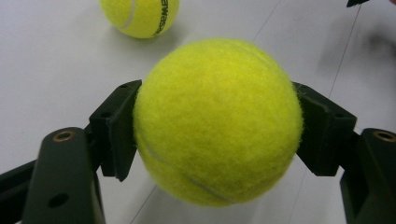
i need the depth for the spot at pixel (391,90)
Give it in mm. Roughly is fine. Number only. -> 212
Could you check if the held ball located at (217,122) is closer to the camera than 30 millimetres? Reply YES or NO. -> NO
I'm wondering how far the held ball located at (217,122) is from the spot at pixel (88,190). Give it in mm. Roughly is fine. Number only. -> 37
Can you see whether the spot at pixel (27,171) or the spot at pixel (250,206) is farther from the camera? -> spot at pixel (250,206)
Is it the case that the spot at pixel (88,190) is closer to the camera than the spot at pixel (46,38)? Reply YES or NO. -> YES
